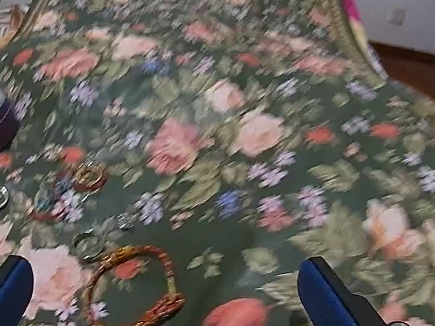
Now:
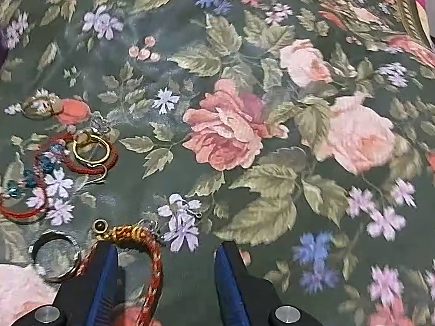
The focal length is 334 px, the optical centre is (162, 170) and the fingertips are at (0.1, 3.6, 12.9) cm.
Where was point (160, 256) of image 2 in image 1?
[138, 229]
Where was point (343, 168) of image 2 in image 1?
[248, 154]
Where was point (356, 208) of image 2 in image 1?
[254, 175]
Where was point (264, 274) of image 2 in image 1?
[198, 219]
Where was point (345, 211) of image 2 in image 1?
[247, 177]
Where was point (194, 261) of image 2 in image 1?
[159, 226]
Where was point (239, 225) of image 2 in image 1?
[184, 200]
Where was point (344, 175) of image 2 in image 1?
[249, 158]
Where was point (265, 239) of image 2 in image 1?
[200, 202]
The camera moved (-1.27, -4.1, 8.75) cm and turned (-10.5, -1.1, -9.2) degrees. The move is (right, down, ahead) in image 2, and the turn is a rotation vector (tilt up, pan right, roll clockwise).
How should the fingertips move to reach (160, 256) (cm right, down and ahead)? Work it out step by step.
Same point in image 1: (138, 229)
Lens distortion: small
Without the rotation = (138, 229) rotated by (10.5, 1.1, 9.2) degrees = (141, 163)
Shift in y = 163 - 256 = -93 px
Pixels from centre = 163 - 170 = -7 px
Depth = (focal length * move down - pixels from centre * move ahead) / shift = (334 * (-4.1) - (-7) * 8.75) / (-93) = (-1369.4 - (-61.25)) / (-93) = -1308.15 / (-93) = 14.1 cm
Right of the camera = (x - centre x) * depth / focal length = (160 - 162) * 14.1 / 334 = -0.1 cm
Down from the camera = (y - centre y) * depth / focal length = (256 - 170) * 14.1 / 334 = 3.6 cm
From the fingertips = (right, down, depth) - fingertips = (-0.1, 3.6, 14.1) - (0.1, 3.6, 12.9) = (-0.2, 0.0, 1.2) cm
Between the fingers? maybe
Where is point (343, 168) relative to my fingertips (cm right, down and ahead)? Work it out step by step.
Same point in image 1: (248, 154)
Lens distortion: too large to triangulate
Estimated depth ~ 13.2 cm
Right of the camera ~ 8.0 cm
Down from the camera ~ -0.1 cm
From the fingertips = (right, down, depth) - fingertips = (8.0, -0.1, 13.2) - (0.1, 3.6, 12.9) = (7.9, -3.7, 0.3) cm
Between the fingers? no
